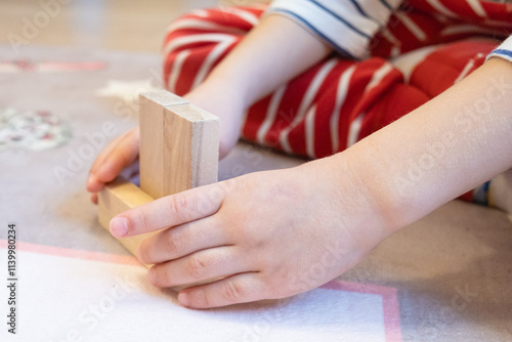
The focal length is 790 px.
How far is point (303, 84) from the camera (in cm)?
47.7
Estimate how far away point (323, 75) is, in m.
0.474
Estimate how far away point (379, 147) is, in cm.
31.7
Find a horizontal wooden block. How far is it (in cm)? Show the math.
Location: (121, 204)
Endpoints: (116, 178), (146, 266)
Apparent size = sqrt((146 - 116)^2 + (266 - 178)^2) = 93 px
Real size ≈ 4.3 cm
Distance = focal length * real size / apparent size = 790 * 4.3 / 93 = 36.5 cm
